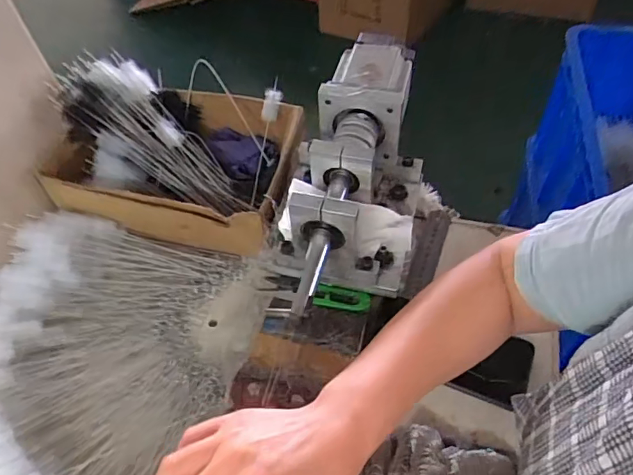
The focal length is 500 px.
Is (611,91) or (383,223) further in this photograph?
(611,91)

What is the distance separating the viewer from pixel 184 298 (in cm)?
57.2

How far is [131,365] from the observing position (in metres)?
0.522

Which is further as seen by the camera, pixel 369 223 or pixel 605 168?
pixel 605 168

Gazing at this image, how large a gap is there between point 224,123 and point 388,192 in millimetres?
269

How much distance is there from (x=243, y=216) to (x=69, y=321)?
21.4cm

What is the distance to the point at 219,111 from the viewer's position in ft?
2.235

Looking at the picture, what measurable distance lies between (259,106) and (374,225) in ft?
0.843

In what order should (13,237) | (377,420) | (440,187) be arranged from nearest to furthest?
(377,420)
(13,237)
(440,187)

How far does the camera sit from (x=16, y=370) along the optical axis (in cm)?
47.8

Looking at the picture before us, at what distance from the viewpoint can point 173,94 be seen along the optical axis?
2.184 feet

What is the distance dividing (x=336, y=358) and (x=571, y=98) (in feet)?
2.159

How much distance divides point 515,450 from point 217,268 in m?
0.365

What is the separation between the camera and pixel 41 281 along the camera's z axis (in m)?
0.543

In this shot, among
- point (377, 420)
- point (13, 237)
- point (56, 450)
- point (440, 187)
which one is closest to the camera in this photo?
point (377, 420)

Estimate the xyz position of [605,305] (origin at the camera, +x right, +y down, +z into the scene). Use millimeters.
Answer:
(177, 42, 308)

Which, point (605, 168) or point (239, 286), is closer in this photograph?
point (239, 286)

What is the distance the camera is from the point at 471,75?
1.827m

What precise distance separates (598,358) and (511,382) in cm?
21.3

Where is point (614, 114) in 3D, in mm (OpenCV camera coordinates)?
(491, -203, 831)

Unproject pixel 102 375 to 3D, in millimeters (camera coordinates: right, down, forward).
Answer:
(-216, 139, 508)

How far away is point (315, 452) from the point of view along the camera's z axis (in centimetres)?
29.2

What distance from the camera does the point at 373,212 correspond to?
50.4 cm
